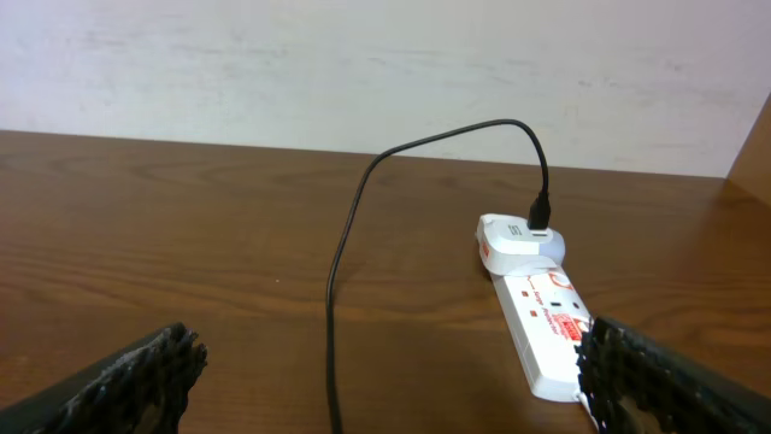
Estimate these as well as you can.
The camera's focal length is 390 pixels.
need width of the white adapter @ (521, 252)
Measure in inches.
Answer: 2.3 in
How long is the white adapter @ (521, 252), as best you can tell? Measure in inches.
Answer: 6.2 in
